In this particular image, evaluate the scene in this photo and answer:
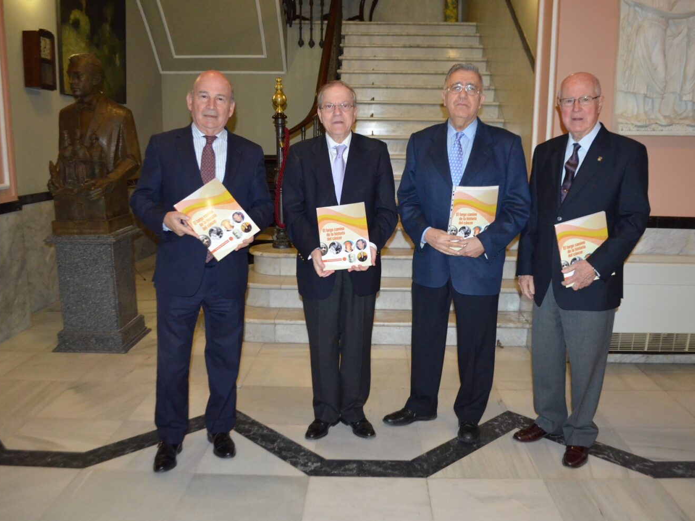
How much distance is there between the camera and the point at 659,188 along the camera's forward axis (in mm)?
3843

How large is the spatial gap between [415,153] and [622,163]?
0.89m

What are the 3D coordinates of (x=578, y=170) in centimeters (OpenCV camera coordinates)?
(99, -39, 246)

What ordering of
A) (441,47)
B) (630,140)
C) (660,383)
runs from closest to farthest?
(630,140), (660,383), (441,47)

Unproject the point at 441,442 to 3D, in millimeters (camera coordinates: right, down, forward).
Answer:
(457, 883, 2801)

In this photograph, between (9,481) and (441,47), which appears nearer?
(9,481)

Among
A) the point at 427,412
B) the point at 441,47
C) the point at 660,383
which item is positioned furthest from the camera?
the point at 441,47

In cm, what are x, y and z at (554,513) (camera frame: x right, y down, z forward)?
(81, 99, 225)

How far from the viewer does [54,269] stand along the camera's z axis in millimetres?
5310

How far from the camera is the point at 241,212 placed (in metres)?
2.38

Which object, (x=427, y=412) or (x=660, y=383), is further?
(x=660, y=383)

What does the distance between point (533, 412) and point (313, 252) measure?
1.57 metres

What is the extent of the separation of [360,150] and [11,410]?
2.35m

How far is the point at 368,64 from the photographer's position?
269 inches

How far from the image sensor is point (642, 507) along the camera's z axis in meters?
2.29

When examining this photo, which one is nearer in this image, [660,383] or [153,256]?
[660,383]

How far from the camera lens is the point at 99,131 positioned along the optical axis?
153 inches

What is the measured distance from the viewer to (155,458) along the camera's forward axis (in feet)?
8.49

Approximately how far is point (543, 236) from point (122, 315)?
2.97 m

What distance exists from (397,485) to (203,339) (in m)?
2.34

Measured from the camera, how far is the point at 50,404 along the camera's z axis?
323 centimetres

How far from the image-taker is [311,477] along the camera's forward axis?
2.50 m

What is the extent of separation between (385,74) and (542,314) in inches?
182
